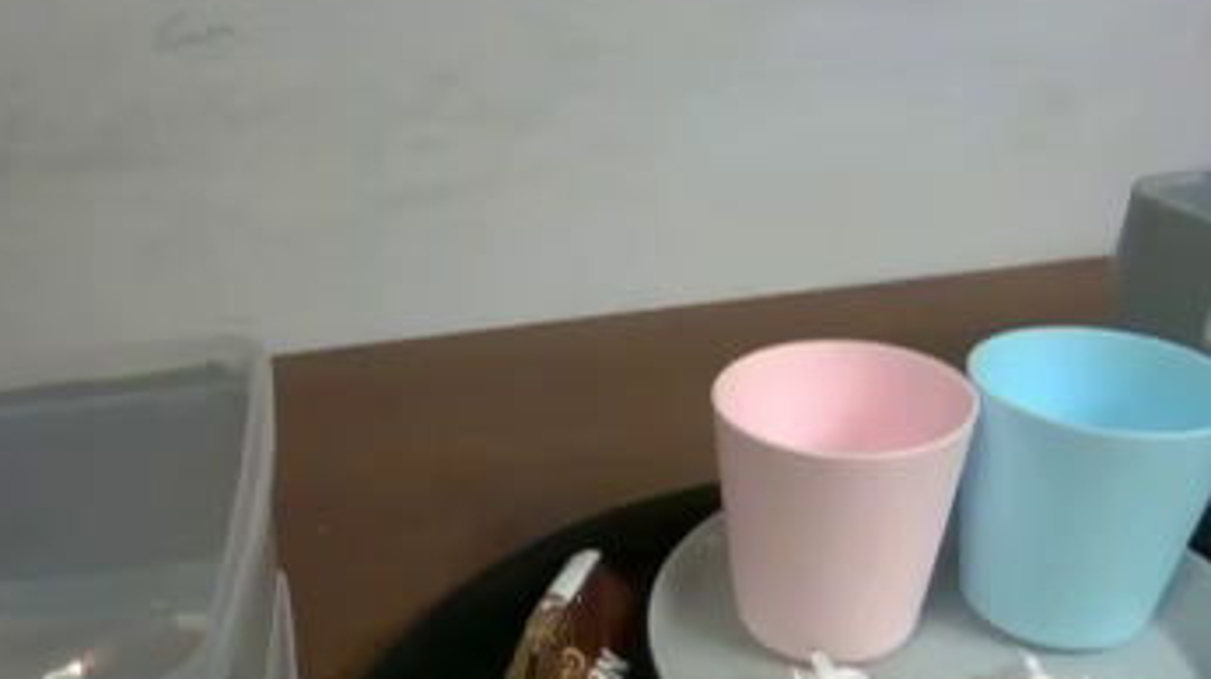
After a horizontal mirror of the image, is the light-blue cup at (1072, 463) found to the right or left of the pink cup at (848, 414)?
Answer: Left
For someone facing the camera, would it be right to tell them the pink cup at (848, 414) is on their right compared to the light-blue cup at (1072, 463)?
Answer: Yes
